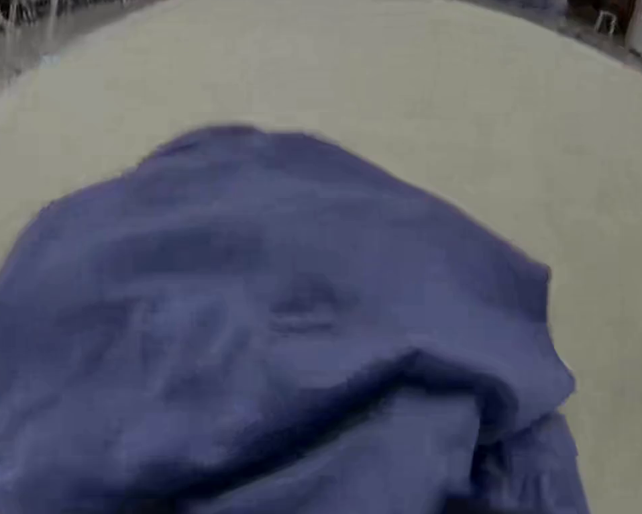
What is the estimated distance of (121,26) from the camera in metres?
0.632

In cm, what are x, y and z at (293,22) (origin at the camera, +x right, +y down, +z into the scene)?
(-3.8, -38.3, 55.4)

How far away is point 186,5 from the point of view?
71.1 cm

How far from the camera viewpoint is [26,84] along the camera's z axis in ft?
1.504

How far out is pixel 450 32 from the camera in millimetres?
579

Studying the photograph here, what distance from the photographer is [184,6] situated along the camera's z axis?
0.705 meters

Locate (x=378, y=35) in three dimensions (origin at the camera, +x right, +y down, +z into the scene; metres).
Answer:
(0.089, -0.337, 0.520)

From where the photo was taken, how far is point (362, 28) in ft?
1.777

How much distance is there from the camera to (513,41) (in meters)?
0.611

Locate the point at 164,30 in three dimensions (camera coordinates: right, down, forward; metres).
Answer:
(-0.256, -0.403, 0.561)

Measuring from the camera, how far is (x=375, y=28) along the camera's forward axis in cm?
54.6

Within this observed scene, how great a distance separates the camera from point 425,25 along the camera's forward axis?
59.1 cm
